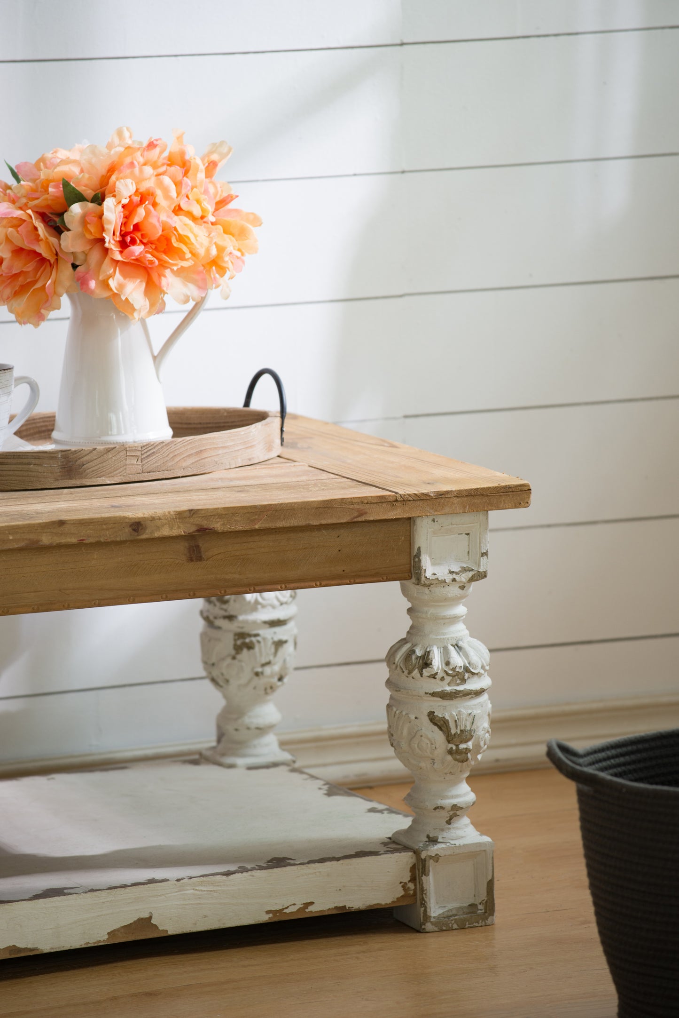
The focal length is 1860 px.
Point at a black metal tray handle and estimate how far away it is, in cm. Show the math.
Location: (279, 394)
Edge pixels: (258, 370), (284, 440)
Size in pixels = √((284 − 258)² + (440 − 370)²) = 75 px
Actual size ≈ 8.6 cm
Distance = focal length × actual size / size in pixels = 1860 × 8.6 / 75 = 213.3 cm
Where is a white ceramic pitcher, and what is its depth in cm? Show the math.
Location: (111, 377)
Edge pixels: (105, 443), (119, 311)
Size in pixels = √((119 − 105)² + (443 − 311)²) = 133 px
Actual size ≈ 14.8 cm
Distance = focal length × actual size / size in pixels = 1860 × 14.8 / 133 = 207.0 cm
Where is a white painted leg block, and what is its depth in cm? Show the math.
Location: (444, 724)
Edge pixels: (441, 516), (444, 928)
Size in pixels = √((444 − 441)² + (928 − 516)²) = 412 px
Actual size ≈ 44.2 cm
Distance = focal length × actual size / size in pixels = 1860 × 44.2 / 412 = 199.5 cm
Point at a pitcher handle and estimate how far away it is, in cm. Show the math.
Location: (175, 334)
Edge pixels: (153, 362), (208, 290)
Size in pixels = √((208 − 153)² + (362 − 290)²) = 91 px
Actual size ≈ 10.2 cm
Distance = focal length × actual size / size in pixels = 1860 × 10.2 / 91 = 208.5 cm
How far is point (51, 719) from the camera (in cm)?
247.7
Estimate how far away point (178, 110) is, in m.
2.41
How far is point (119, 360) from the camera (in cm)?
206.3
